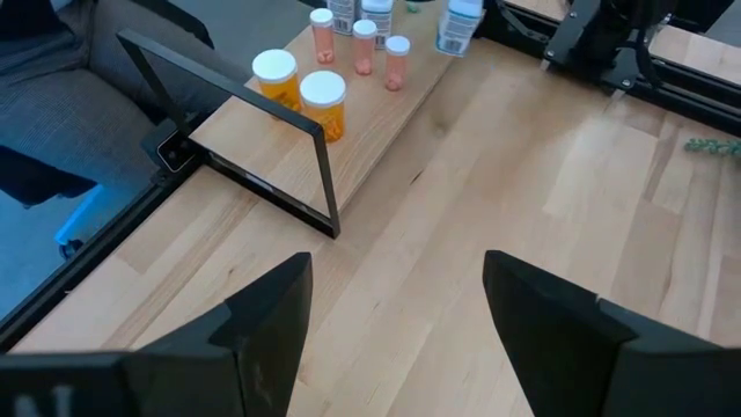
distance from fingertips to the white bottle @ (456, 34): 15.6 inches
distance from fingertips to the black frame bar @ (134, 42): 12.3 inches
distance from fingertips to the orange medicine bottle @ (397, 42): 14.6 inches
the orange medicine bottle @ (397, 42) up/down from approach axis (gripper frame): up: 3.2 inches
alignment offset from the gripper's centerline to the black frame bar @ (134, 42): left: 7.9 inches; up: 2.9 inches
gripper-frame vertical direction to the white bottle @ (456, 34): up
